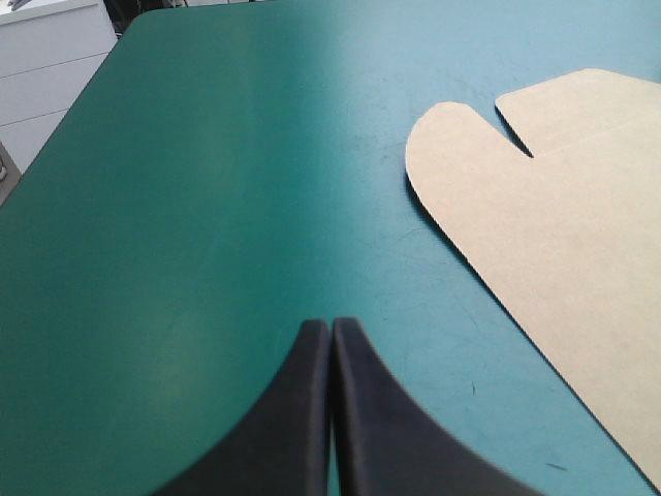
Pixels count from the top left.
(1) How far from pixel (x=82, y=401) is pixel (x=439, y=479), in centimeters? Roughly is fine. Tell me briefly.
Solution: The direct distance between pixel (x=439, y=479) and pixel (x=82, y=401) works out to 27 cm.
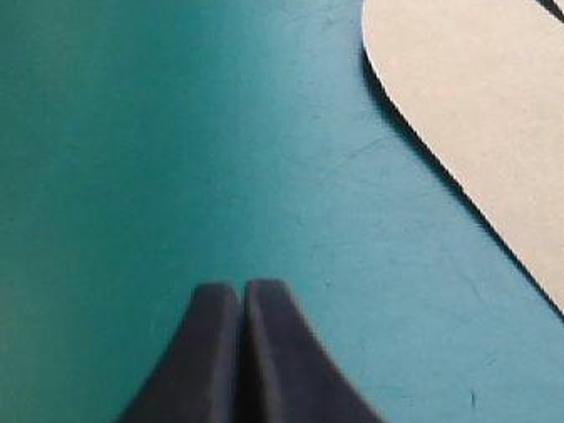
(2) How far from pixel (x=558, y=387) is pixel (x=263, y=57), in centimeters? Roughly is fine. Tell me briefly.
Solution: The direct distance between pixel (x=263, y=57) and pixel (x=558, y=387) works out to 20 cm.
